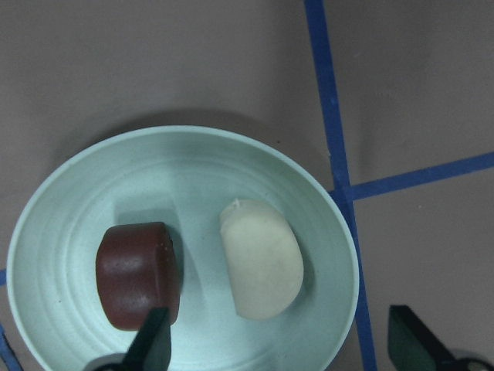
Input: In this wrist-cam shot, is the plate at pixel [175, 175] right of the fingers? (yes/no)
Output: No.
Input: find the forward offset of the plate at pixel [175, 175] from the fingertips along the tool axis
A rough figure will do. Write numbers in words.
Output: Five centimetres.
